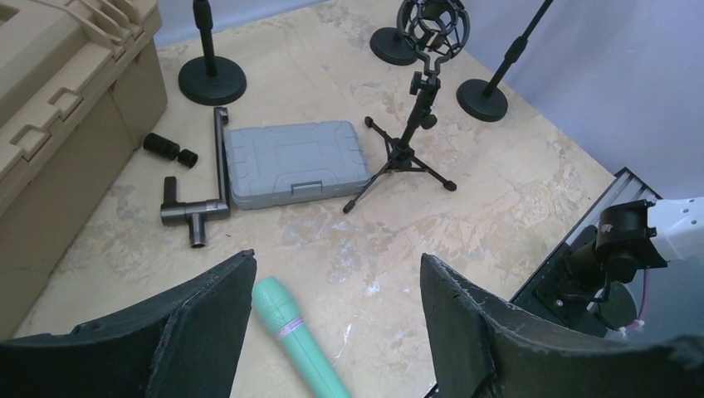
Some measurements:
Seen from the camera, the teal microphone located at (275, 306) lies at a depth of 40.7 centimetres.
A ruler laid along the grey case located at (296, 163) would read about 19.3 centimetres.
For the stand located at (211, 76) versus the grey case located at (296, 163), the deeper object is the stand.
